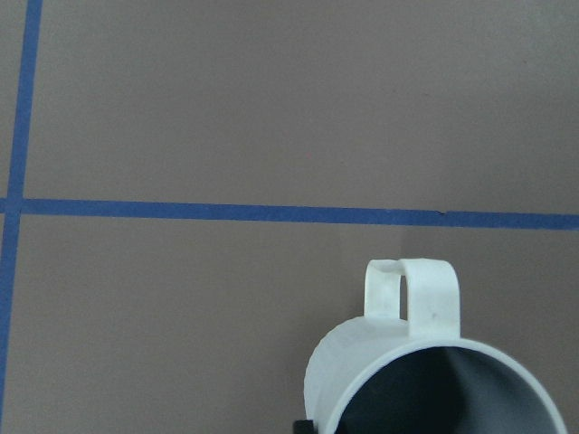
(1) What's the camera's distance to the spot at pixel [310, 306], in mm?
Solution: The distance from the camera to the spot at pixel [310, 306] is 257 millimeters.
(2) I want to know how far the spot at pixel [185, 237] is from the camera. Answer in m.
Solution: Measured from the camera, the spot at pixel [185, 237] is 0.262 meters away.
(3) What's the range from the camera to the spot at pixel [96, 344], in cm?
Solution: The estimated depth of the spot at pixel [96, 344] from the camera is 25.7 centimeters.
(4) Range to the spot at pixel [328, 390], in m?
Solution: The spot at pixel [328, 390] sits 0.181 meters from the camera.
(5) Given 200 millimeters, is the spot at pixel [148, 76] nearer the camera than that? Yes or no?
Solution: No.
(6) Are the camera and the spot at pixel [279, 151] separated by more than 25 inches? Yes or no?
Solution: No.
